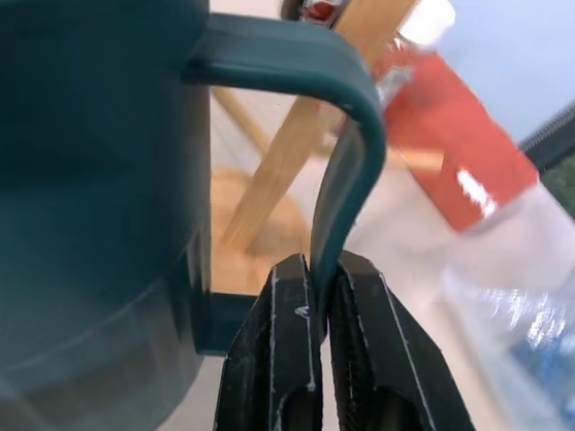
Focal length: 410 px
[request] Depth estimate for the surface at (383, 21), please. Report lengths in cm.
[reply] 14.4 cm
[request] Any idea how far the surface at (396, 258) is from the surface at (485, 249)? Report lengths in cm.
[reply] 10.6 cm
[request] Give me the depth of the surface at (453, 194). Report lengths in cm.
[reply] 39.2 cm
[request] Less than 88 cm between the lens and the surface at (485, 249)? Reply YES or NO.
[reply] YES
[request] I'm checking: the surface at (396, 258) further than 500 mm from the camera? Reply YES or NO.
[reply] NO
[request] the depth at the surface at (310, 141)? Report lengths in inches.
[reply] 7.5 in
